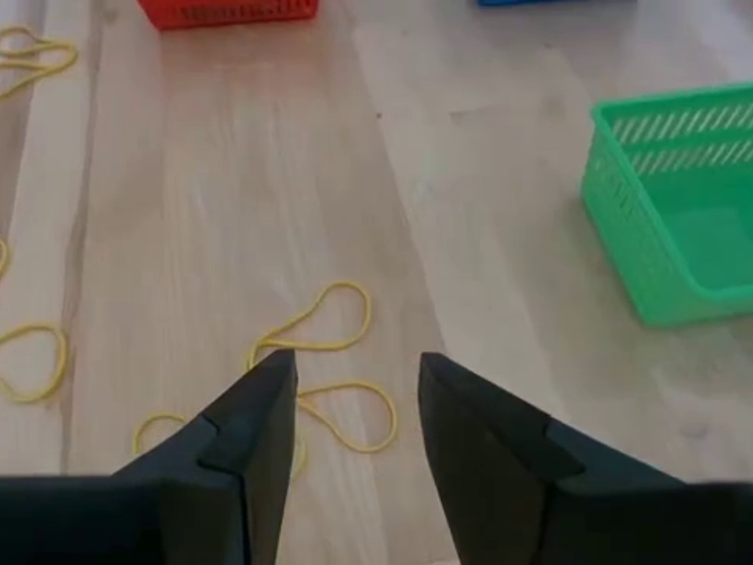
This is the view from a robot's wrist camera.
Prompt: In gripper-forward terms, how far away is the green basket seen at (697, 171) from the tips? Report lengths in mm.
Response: 198

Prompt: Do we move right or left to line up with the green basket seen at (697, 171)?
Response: right

